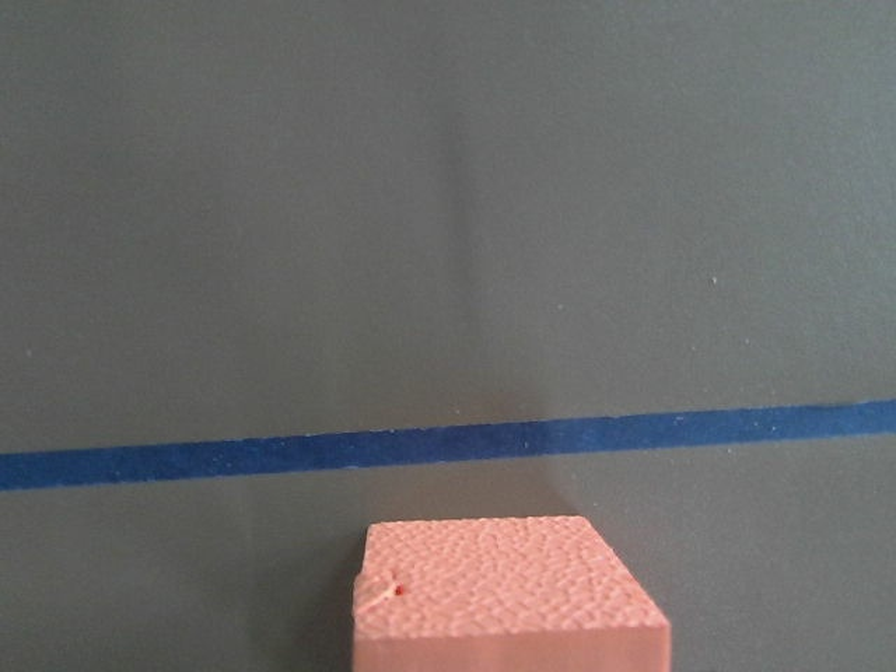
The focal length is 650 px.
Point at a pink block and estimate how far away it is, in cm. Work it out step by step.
Position in the image: (486, 594)
Edges: (354, 594), (646, 594)
Size in pixels = 646 - 354 = 292 px
True size ≈ 5.9 cm
Depth = focal length × true size / size in pixels = 650 × 5.9 / 292 = 13.1 cm
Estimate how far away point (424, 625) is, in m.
0.121
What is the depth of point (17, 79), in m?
0.164
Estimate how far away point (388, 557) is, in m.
0.152
